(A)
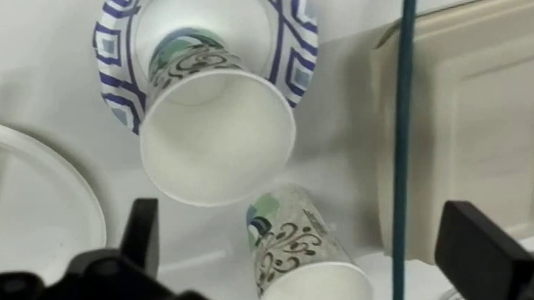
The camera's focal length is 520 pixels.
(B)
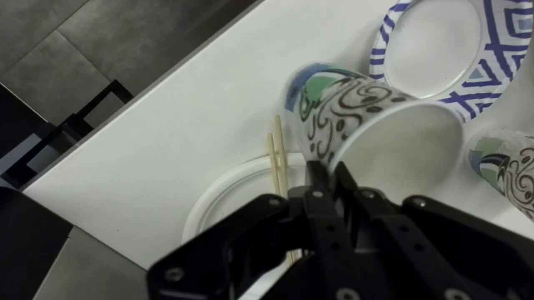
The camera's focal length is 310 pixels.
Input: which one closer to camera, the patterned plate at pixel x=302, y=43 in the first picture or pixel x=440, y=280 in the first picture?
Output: patterned plate at pixel x=302, y=43 in the first picture
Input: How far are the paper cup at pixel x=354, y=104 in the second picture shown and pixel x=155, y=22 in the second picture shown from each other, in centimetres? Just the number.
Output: 108.2
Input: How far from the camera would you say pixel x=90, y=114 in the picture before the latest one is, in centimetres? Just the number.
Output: 38.4
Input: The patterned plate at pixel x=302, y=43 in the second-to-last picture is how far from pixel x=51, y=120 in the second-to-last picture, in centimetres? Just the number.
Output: 19.2
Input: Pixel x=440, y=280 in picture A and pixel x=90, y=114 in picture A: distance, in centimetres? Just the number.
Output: 41.7
